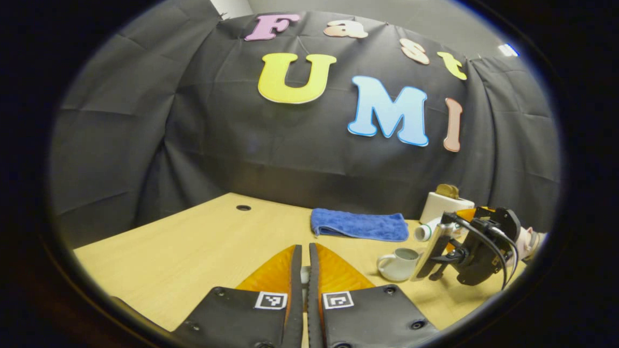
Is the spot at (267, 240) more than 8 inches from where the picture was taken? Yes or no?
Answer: Yes.
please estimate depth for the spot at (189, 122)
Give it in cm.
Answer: Along the camera's viewing axis, the spot at (189, 122) is 62.7 centimetres out.
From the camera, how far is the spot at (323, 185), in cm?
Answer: The distance between the lens and the spot at (323, 185) is 72.5 centimetres.
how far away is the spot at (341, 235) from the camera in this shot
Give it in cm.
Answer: The camera sees the spot at (341, 235) at a depth of 52.0 centimetres.
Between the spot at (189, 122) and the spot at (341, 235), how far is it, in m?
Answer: distance from the spot at (341, 235) to the spot at (189, 122) is roughly 0.848 metres
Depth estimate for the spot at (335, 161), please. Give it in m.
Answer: Along the camera's viewing axis, the spot at (335, 161) is 0.706 metres out.
